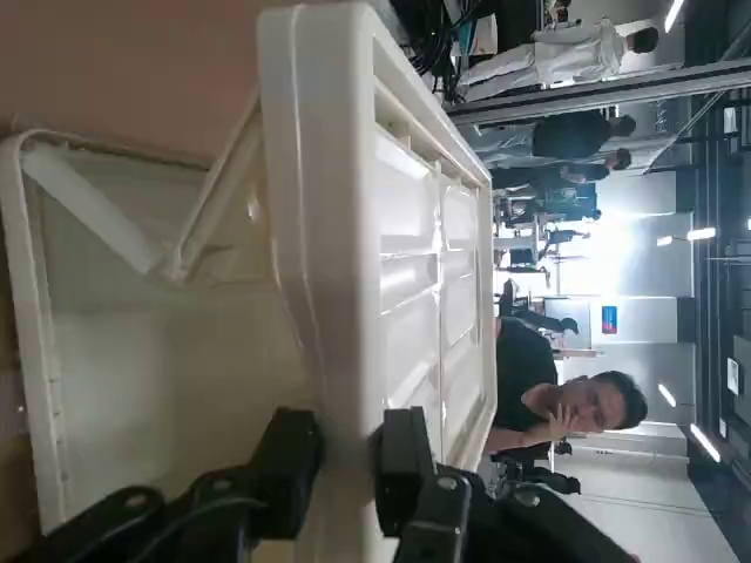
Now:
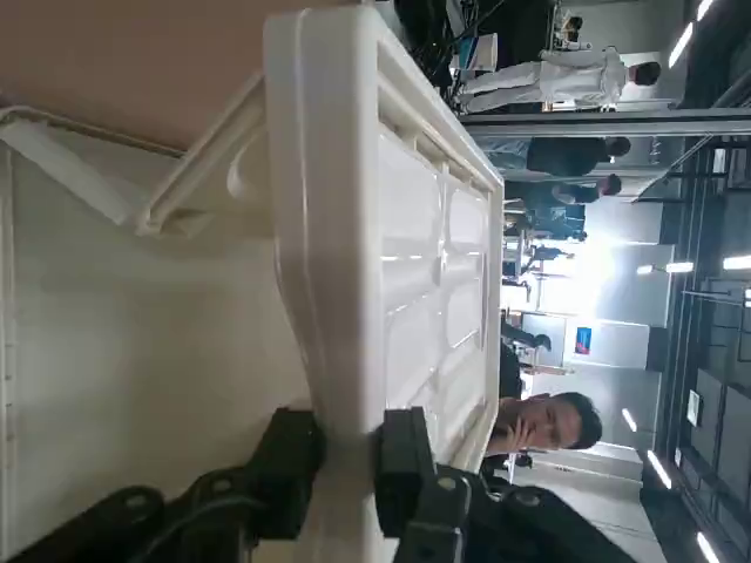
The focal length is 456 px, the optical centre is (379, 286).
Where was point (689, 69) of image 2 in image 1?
[687, 31]
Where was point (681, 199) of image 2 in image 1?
[693, 165]
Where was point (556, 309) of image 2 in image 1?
[578, 290]
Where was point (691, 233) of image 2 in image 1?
[709, 198]
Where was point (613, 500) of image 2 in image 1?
[658, 479]
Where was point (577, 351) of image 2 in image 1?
[605, 331]
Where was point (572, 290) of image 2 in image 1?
[592, 270]
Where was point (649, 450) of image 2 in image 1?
[692, 425]
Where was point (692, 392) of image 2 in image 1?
[730, 360]
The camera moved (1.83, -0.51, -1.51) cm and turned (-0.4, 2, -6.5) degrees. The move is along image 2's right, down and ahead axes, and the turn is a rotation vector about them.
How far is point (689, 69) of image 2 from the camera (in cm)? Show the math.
Match in image 1: (687, 31)
Lens distortion: small
Without the rotation = (687, 31) rotated by (0.4, -2, 6.5) degrees = (692, 68)
Shift in x = 692 - 689 = 3 px, too small to triangulate
Depth by eye ~ 551.2 cm
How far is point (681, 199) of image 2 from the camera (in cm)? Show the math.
Match in image 1: (693, 165)
Lens distortion: small
Without the rotation = (693, 165) rotated by (0.4, -2, 6.5) degrees = (682, 199)
Shift in x = 682 - 681 = 1 px, too small to triangulate
Depth by eye ~ 590.6 cm
